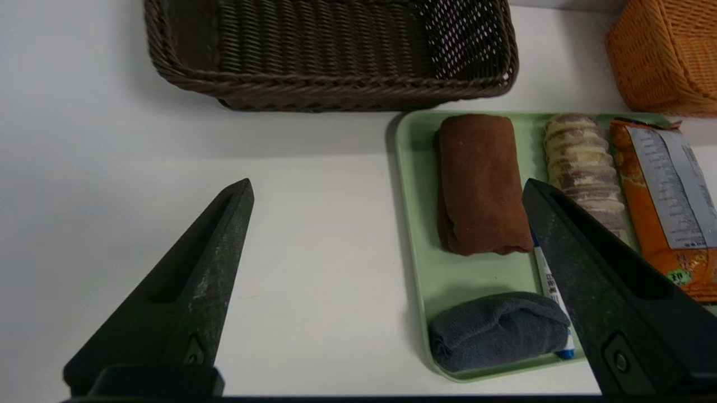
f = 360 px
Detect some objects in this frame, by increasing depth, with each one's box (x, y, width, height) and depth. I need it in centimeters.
- dark gray cloth: [428, 292, 142, 80]; 29.9 cm
- brown folded towel: [434, 115, 99, 141]; 31.9 cm
- green tray: [396, 111, 272, 271]; 35.1 cm
- blue and white marker: [531, 229, 44, 130]; 35.5 cm
- orange snack bag: [611, 119, 106, 184]; 37.1 cm
- packaged bread roll: [544, 114, 83, 126]; 37.4 cm
- dark brown wicker basket: [145, 0, 373, 111]; 38.9 cm
- orange wicker basket: [606, 0, 111, 116]; 39.2 cm

